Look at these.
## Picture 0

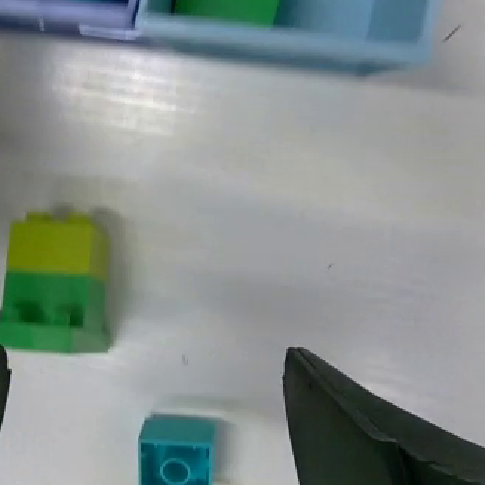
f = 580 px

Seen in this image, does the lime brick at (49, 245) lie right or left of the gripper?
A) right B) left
B
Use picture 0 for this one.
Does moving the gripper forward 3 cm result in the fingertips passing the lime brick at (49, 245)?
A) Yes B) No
B
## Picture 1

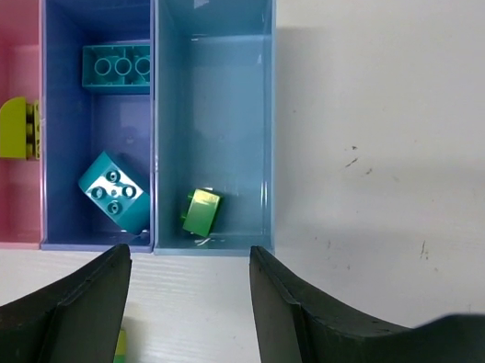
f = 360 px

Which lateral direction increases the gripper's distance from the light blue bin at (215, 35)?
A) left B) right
A
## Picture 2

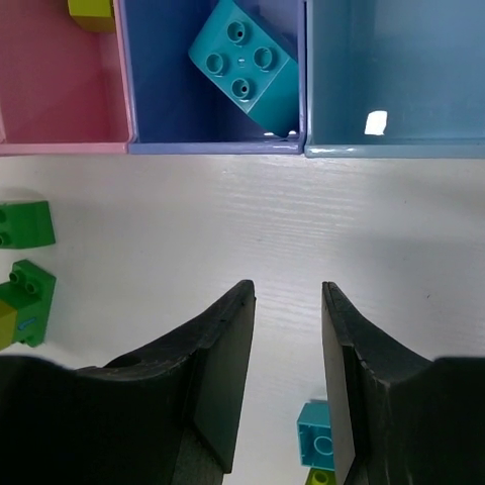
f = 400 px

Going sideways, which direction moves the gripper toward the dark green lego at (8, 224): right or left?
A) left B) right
A
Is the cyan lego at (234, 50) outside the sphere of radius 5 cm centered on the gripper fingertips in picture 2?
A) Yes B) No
A
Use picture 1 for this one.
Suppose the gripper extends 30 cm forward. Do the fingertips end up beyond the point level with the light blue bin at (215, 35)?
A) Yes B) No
A
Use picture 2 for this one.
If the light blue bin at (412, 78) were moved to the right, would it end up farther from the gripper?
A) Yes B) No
A
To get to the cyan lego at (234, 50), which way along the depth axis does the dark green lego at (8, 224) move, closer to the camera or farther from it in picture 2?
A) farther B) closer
B
